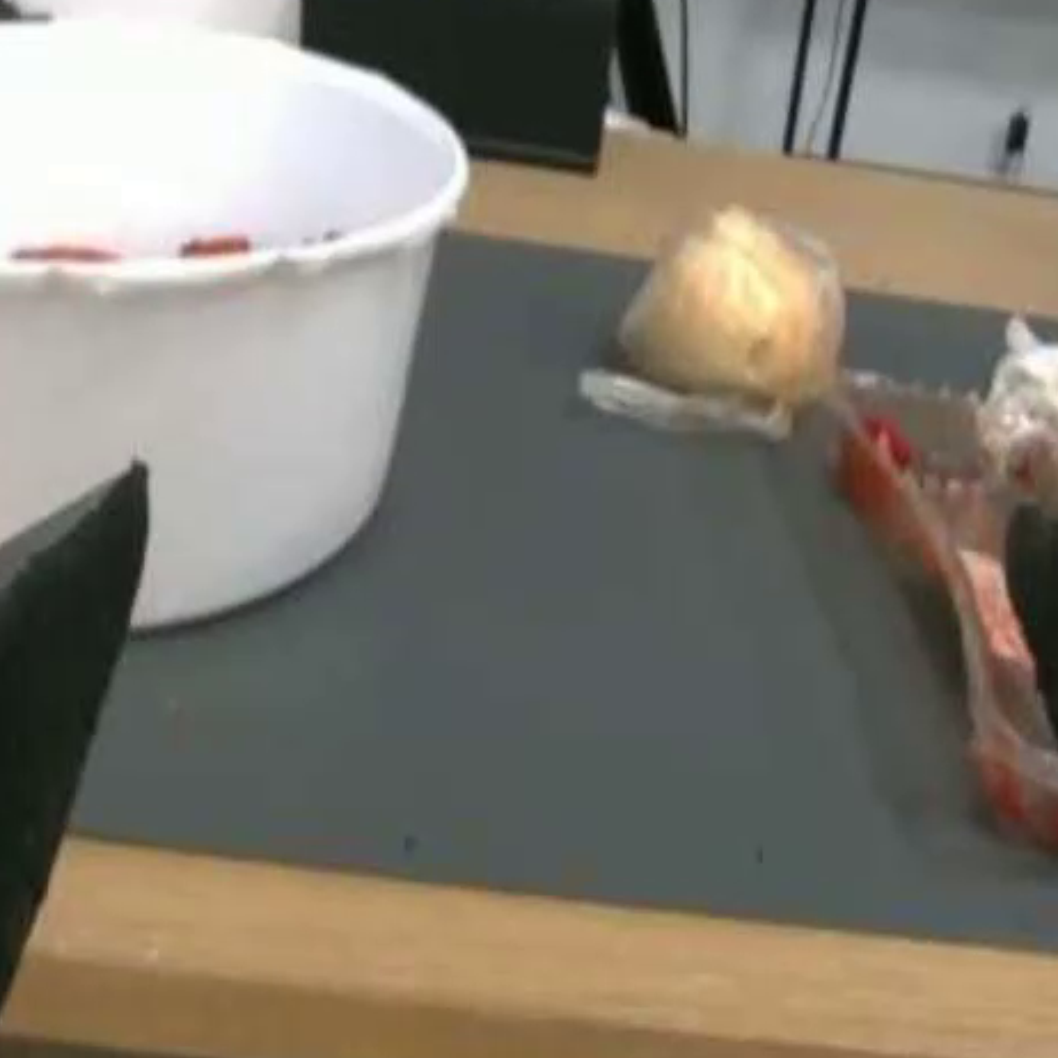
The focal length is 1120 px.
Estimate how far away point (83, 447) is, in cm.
29.0
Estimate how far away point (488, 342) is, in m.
0.51
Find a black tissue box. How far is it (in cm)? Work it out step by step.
Position in the image: (500, 37)
Endpoints: (300, 15), (607, 65)
Apparent size = √((607 - 300)² + (65 - 15)²) = 311 px
Real size ≈ 19.3 cm
Depth = focal length · real size / apparent size = 1120 · 19.3 / 311 = 69.5 cm
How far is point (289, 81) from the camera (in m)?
0.44
